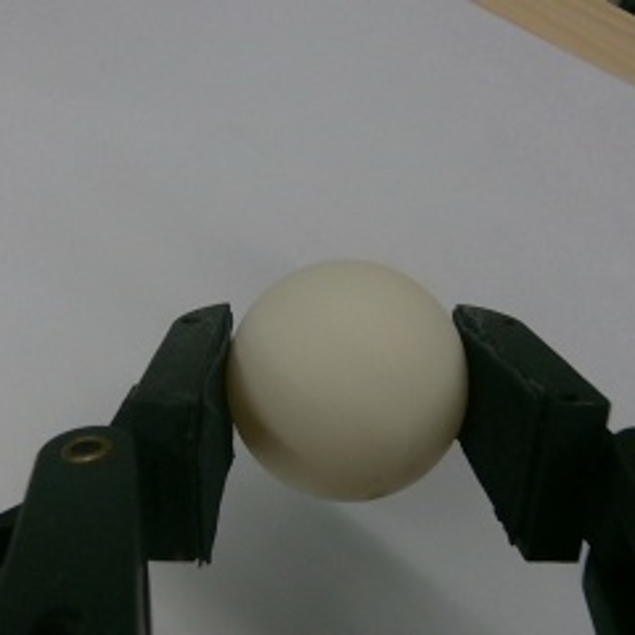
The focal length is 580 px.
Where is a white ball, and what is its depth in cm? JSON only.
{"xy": [347, 363], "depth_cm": 8.0}
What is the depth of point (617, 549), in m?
0.07
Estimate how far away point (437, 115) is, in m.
0.22
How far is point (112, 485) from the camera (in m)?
0.06
